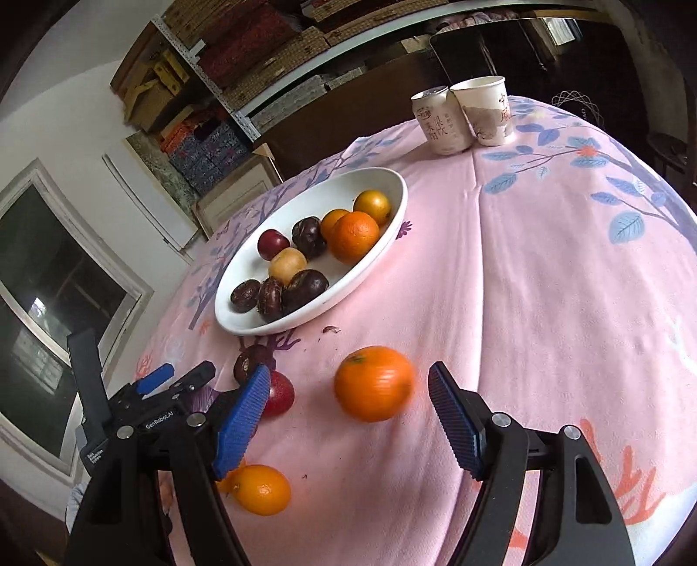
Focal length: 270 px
**Question:** What is the distance between the camera and the red plum at (278, 394)? Reply in plain English.
**Answer:** Its depth is about 6.9 inches.

**Question:** how far away is the small orange at (262, 489) from the camera in this shot
Reply in plain English.
**Answer:** Estimated at 4.9 inches.

**Question:** How far does the camera sit from pixel (471, 392)? Reply in plain English.
**Answer:** Roughly 3.4 inches from the viewpoint.

**Question:** How far from the camera would you say the drink can at (440, 121) is? Reply in plain English.
**Answer:** 10.6 inches, roughly.

**Question:** So how far away from us is the paper cup at (485, 108) in this picture? Reply in plain English.
**Answer:** 8.8 inches from the camera.

**Question:** please estimate depth for the white oval plate at (392, 187)
Reply in plain English.
**Answer:** About 10.5 inches.

